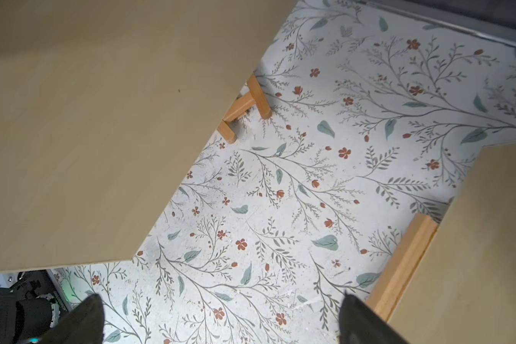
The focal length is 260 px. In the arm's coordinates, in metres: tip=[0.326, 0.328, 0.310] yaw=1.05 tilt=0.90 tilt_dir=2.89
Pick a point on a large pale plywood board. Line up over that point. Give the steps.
Large pale plywood board: at (47, 97)
Where the gripper would land: (292, 289)
Error right in the picture ≈ -0.094 m
Error up in the picture ≈ 0.093 m
Picture right, in the arm's axes = (cos(yaw), sin(yaw)) = (cos(1.05), sin(1.05)) = (0.498, 0.867)
Picture up, in the arm's axes = (-sin(yaw), cos(yaw)) = (-0.867, 0.498)
Move = error right × picture right + error up × picture up = -0.094 × (0.498, 0.867) + 0.093 × (-0.867, 0.498) = (-0.127, -0.035) m
New position = tip + move = (0.326, 0.328) + (-0.127, -0.035) = (0.199, 0.293) m
Distance to move = √((-0.127)² + (-0.035)²) = 0.132 m
Lined up already (within 0.02 m)? 0.132 ≥ 0.02, so no
